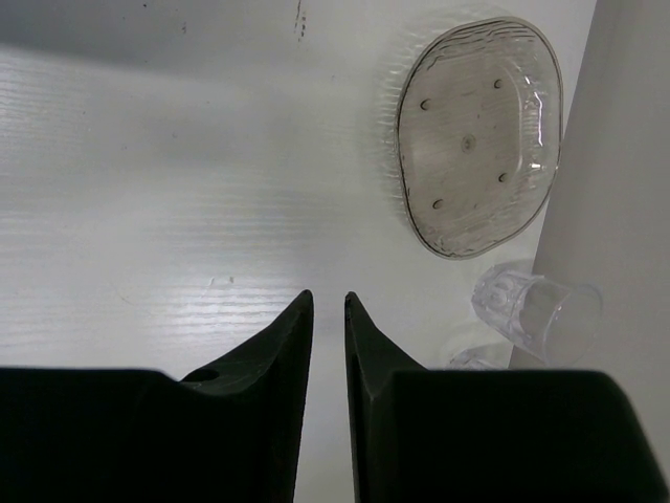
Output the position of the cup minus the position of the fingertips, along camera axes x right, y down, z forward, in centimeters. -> (13.9, 2.1, 13.6)
